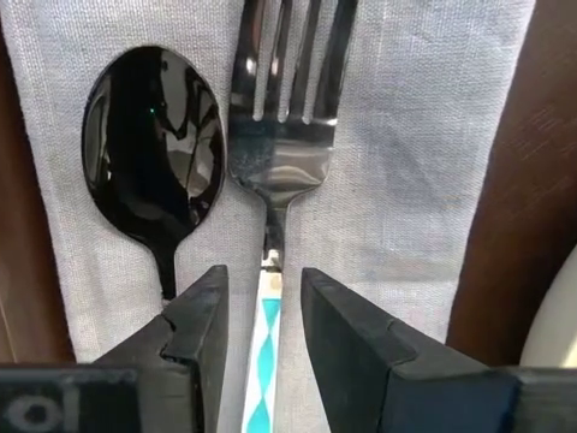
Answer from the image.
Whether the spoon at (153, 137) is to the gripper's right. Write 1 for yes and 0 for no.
0
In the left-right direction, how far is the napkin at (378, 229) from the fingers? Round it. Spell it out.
three centimetres to the right
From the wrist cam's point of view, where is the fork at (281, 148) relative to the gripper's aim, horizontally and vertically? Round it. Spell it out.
zero centimetres to the right and four centimetres up
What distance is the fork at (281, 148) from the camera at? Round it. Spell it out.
ten centimetres
